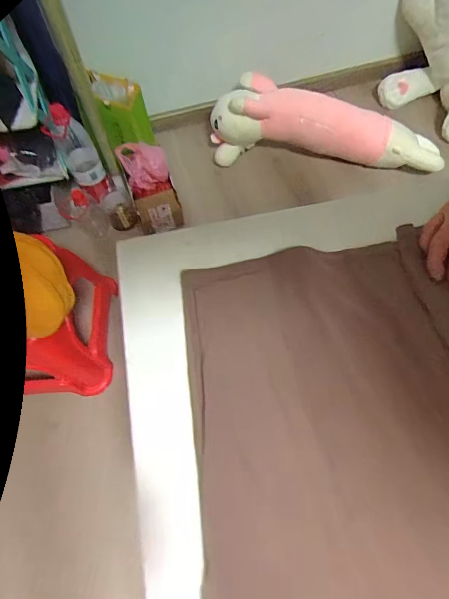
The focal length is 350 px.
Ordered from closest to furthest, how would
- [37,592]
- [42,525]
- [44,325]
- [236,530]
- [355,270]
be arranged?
[236,530] < [355,270] < [44,325] < [37,592] < [42,525]

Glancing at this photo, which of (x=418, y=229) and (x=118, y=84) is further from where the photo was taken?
(x=118, y=84)

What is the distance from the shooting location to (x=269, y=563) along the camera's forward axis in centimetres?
31.4

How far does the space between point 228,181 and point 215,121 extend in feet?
0.665

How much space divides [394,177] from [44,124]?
3.589ft

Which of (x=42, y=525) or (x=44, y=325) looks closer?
(x=44, y=325)

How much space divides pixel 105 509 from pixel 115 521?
0.041 metres

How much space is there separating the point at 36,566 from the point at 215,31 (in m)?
1.466

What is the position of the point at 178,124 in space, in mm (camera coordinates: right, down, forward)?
(-151, -574, 1151)

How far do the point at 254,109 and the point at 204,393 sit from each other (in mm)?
871

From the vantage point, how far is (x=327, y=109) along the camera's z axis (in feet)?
3.207

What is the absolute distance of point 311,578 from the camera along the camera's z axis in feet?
1.010

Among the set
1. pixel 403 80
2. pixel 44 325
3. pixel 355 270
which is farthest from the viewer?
pixel 403 80

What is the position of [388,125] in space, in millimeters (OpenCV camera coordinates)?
(488, -517, 1044)

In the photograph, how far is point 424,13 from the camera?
105.6 cm

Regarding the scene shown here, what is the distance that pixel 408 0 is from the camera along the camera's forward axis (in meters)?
1.043

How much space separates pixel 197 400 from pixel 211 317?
3.90 inches

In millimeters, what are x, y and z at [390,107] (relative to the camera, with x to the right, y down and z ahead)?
(568, -657, 1198)

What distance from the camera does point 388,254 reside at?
0.453m

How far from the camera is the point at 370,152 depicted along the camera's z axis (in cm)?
109.6

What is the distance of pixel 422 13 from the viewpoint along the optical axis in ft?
3.469

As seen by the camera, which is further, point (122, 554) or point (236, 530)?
point (122, 554)

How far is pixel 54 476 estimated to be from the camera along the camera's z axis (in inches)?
38.03
